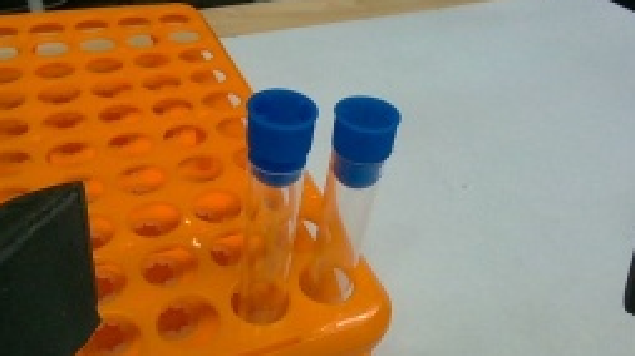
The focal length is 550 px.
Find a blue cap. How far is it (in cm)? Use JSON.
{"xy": [284, 111], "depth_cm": 12.6}
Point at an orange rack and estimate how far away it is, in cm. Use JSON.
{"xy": [104, 91], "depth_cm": 25.0}
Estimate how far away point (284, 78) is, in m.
0.367
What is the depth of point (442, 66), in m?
0.405
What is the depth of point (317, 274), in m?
0.171
